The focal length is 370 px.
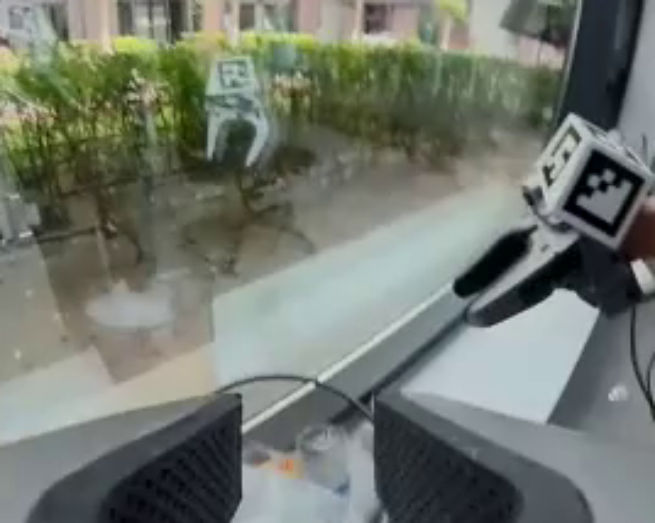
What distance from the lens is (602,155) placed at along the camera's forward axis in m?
0.230

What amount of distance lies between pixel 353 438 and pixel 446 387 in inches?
8.44

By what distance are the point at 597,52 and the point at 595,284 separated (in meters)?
0.925

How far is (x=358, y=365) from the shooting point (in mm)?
655

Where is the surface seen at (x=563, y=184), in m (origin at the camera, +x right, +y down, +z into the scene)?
(0.177, -0.054, 0.248)

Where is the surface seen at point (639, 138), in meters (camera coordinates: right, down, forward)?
(1.297, -0.470, 1.230)

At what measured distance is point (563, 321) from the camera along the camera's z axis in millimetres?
808

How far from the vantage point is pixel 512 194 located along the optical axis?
38.02 inches

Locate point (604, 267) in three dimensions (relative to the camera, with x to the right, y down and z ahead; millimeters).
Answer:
(229, 10, 270)

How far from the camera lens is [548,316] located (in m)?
0.824

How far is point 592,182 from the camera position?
9.43 inches

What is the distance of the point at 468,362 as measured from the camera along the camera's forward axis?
714mm

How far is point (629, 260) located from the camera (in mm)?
273

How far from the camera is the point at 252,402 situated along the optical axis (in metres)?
0.568
